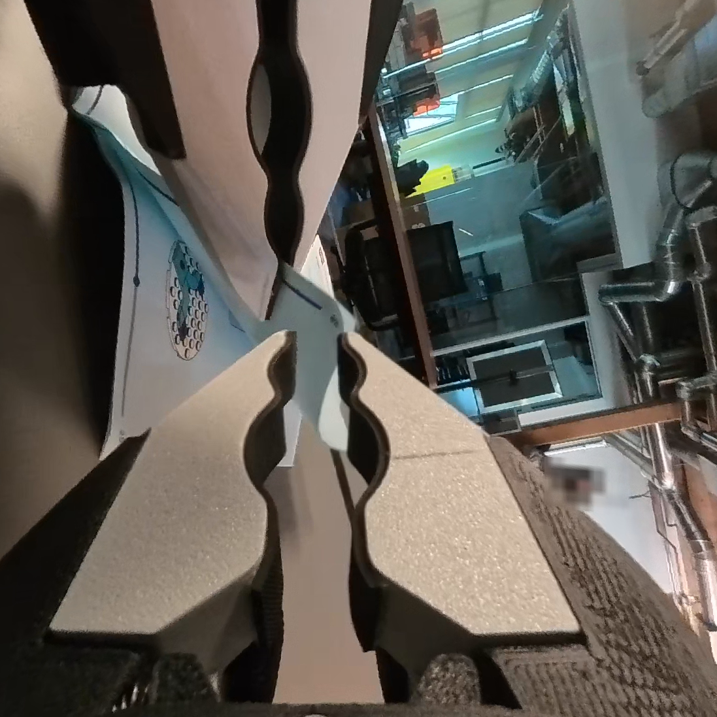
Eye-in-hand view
Of the curled page at 153,272 and the surface at 429,501, nearest the camera position is the surface at 429,501.
Seen from the camera, the surface at 119,328 lies at a depth of 160 millimetres.
The image puts the surface at 91,494 at a depth of 80 millimetres.
Going straight from the curled page at 153,272 to the surface at 429,501 covers 141 millimetres.
Straight-line distance, the surface at 187,647 to the surface at 91,494: 31 millimetres.
The camera is separated from the surface at 68,32 by 114 millimetres.
Of the surface at 227,675 and the surface at 187,647, the one farther from the camera is the surface at 227,675.
